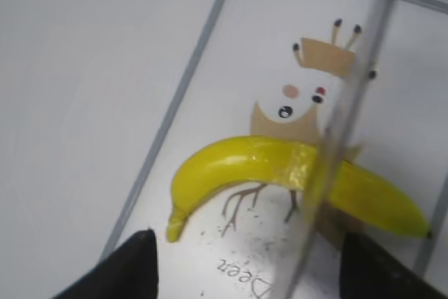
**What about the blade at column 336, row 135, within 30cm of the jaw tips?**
yes

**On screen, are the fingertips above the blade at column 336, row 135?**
no

